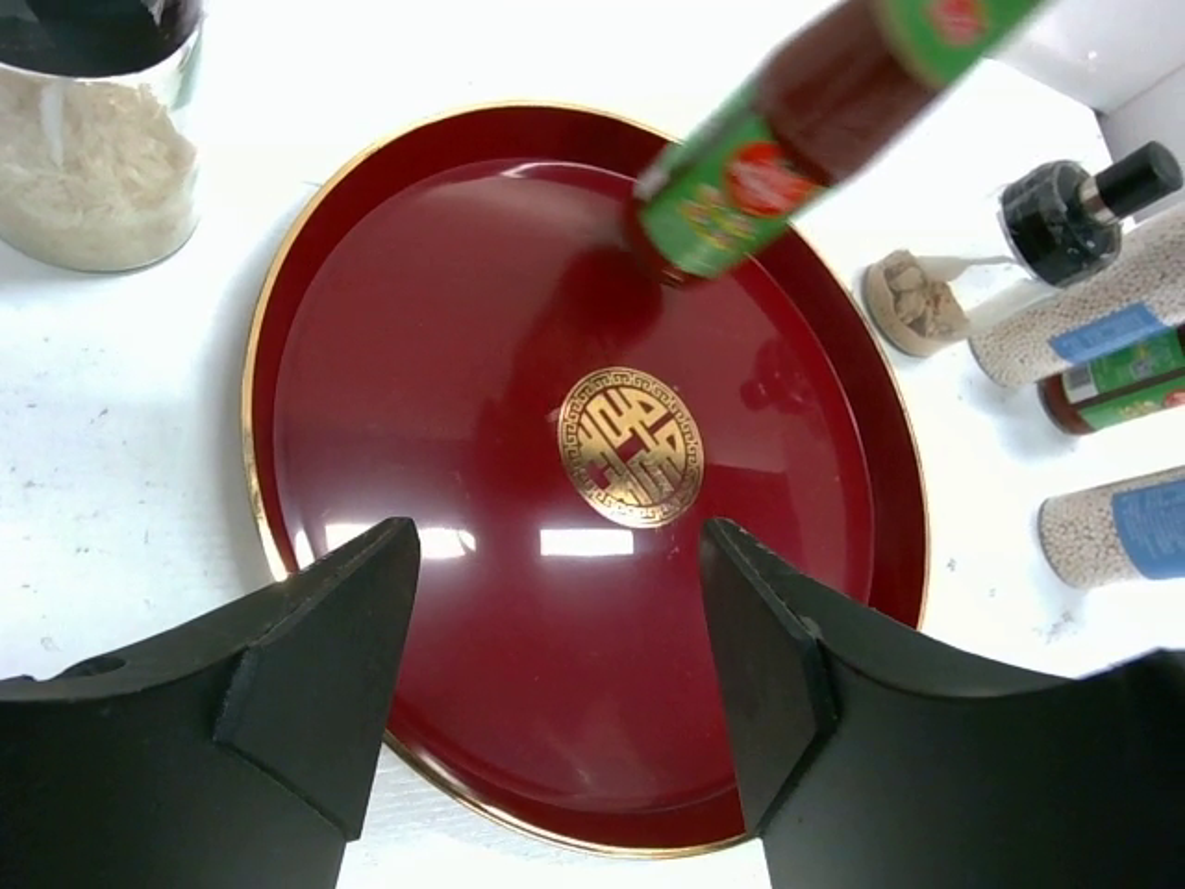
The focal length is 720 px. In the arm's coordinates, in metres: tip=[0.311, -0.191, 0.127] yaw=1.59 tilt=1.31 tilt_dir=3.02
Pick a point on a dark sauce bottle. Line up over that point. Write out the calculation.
Dark sauce bottle: at (778, 149)
Spot straight below the gripper: (406, 618)
Offset right in the image ≈ 0.080 m
Offset up in the image ≈ 0.143 m
Image right, in the arm's axes = (cos(yaw), sin(yaw)) = (cos(1.59), sin(1.59)) = (-0.019, 1.000)
Image up, in the arm's axes = (-sin(yaw), cos(yaw)) = (-1.000, -0.019)
Move = offset right * image right + offset up * image up = 0.080 * (-0.019, 1.000) + 0.143 * (-1.000, -0.019) = (-0.145, 0.077) m
New position = tip + move = (0.311, -0.191) + (-0.145, 0.077) = (0.166, -0.114) m
Distance to move = sqrt((-0.145)^2 + 0.077^2) = 0.164 m
Lined up before the move (within 0.02 m)? 0.164 >= 0.02, so no
